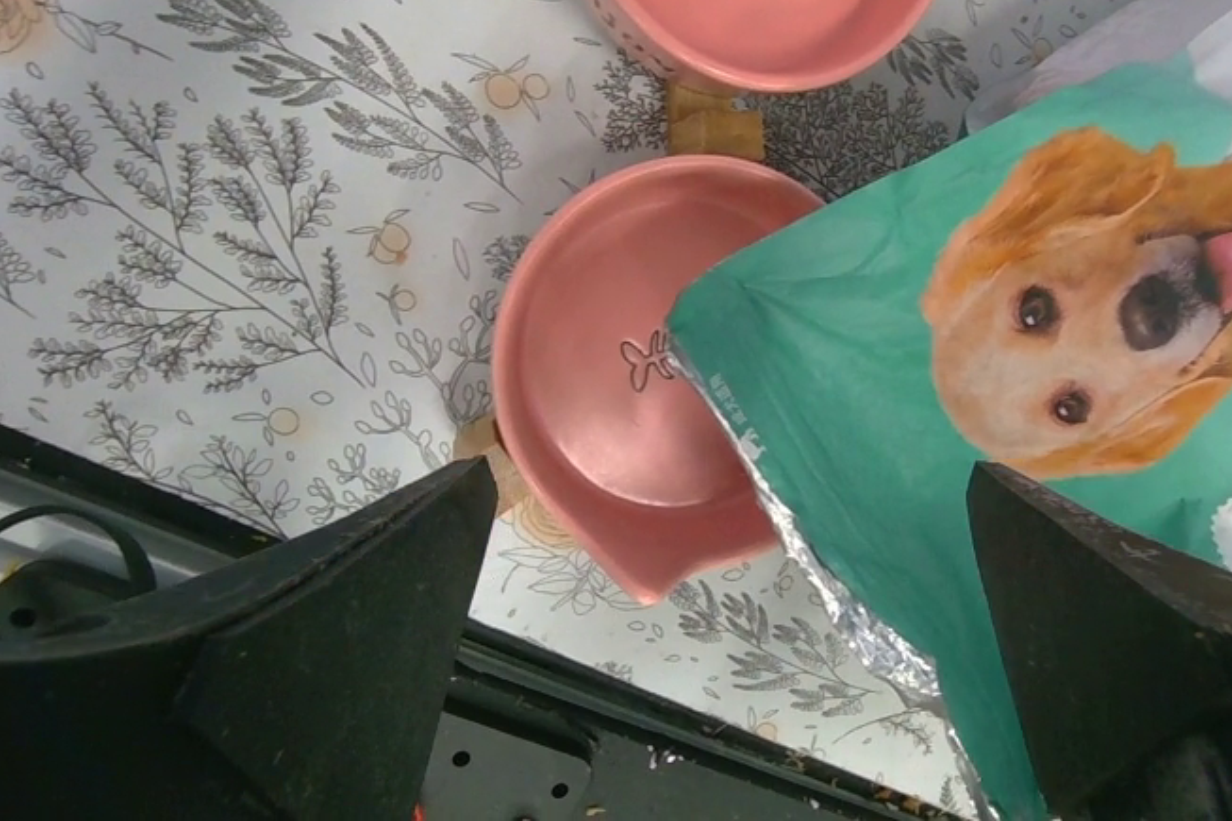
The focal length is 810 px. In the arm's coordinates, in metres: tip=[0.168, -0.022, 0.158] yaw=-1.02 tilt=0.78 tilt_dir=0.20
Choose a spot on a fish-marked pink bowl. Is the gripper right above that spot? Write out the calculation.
Fish-marked pink bowl: at (616, 442)
Going straight down, the gripper lands at: (608, 377)
Offset right in the picture ≈ 0.003 m
Offset up in the picture ≈ -0.023 m
Picture right, in the arm's axes = (cos(yaw), sin(yaw)) = (cos(-1.02), sin(-1.02)) = (0.523, -0.852)
Picture up, in the arm's axes = (-sin(yaw), cos(yaw)) = (0.852, 0.523)
Move = offset right * picture right + offset up * picture up = 0.003 * (0.523, -0.852) + (-0.023) * (0.852, 0.523) = (-0.018, -0.015) m
New position = tip + move = (0.168, -0.022) + (-0.018, -0.015) = (0.150, -0.037) m
Distance to move = sqrt((-0.018)^2 + (-0.015)^2) = 0.023 m
Lined up (within 0.02 m)? 0.023 >= 0.02, so no
